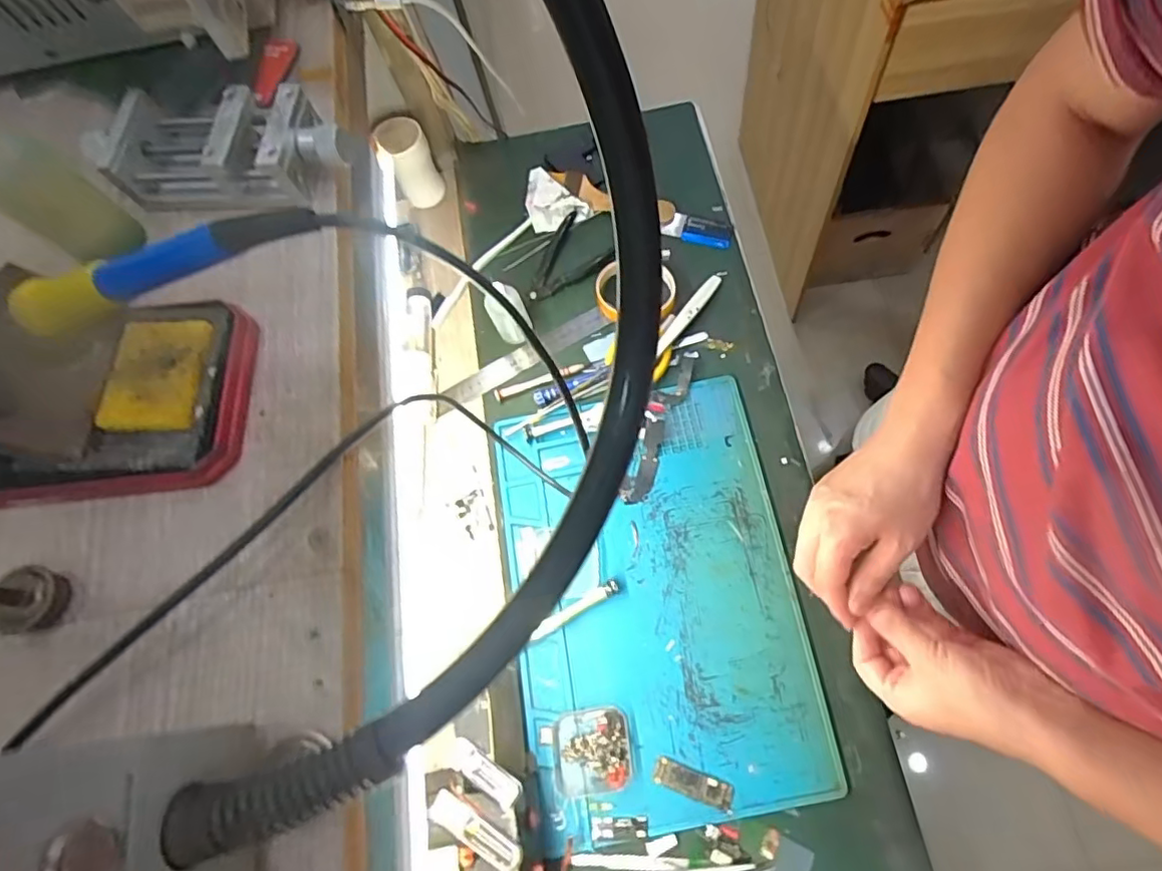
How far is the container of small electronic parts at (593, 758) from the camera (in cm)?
49.0
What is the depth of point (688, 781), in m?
0.484
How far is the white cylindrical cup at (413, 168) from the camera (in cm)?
67.9
